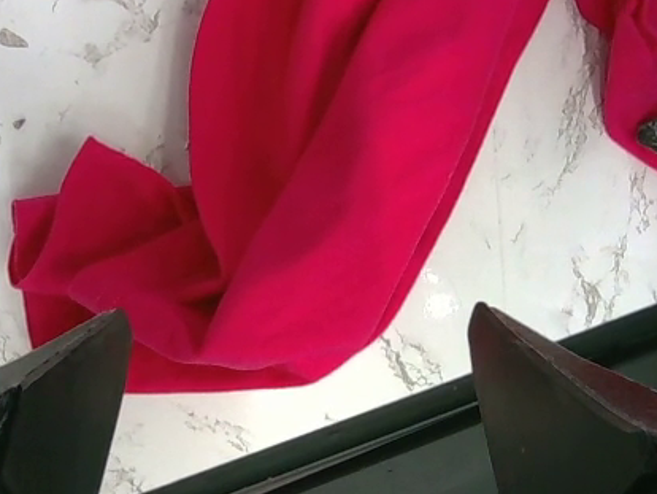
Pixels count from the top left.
As seen in the photo, which lies farther from the camera: point (413,113) or point (618,237)? Answer in a sentence. From the camera's viewpoint, the farther of point (413,113) and point (618,237) is point (618,237).
Now find how far point (329,232) is from point (419,461). Answer in a sentence. In the real scene, point (419,461) and point (329,232) are separated by 19.4 cm, point to point.
Estimate how far point (172,111) lies from point (289,413) in the physical scene. Answer in a sentence. Between point (289,413) and point (172,111), the distance is 16.7 cm.
Seen from the camera, which is farther off, point (605,296) or point (289,413)? Answer in a sentence. Measured from the camera, the farther of point (605,296) and point (289,413) is point (605,296).
Camera distance of point (329,232)? Answer in a sentence. Looking through the camera, point (329,232) is about 24.5 cm away.
Is point (172,111) or point (419,461) the nearer one? Answer in a sentence. Of point (419,461) and point (172,111), the one nearer the lens is point (172,111).
